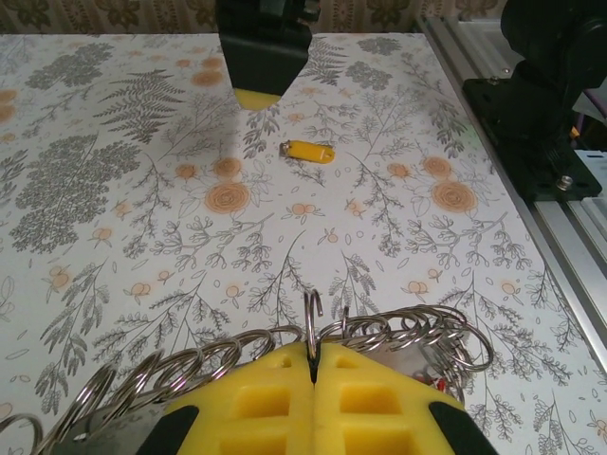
Depth difference? point (183, 34) vs. point (577, 300). Use cm. 28.2
Depth reading at the table at (85, 284) in cm? 27.1
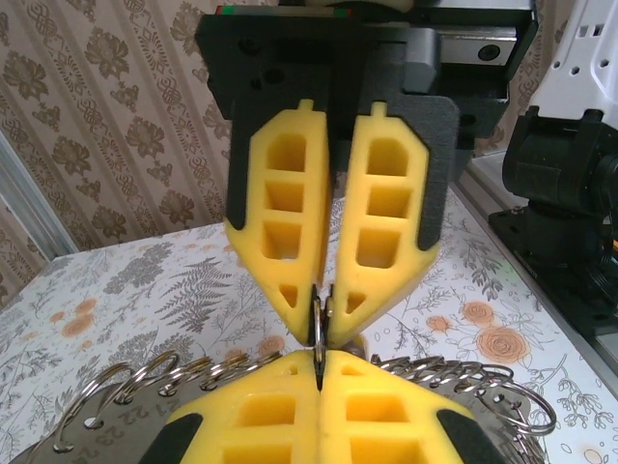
Depth difference? point (4, 278) vs. point (276, 204). Use cm. 51.8
Depth reading at point (275, 186) in cm? 10.2
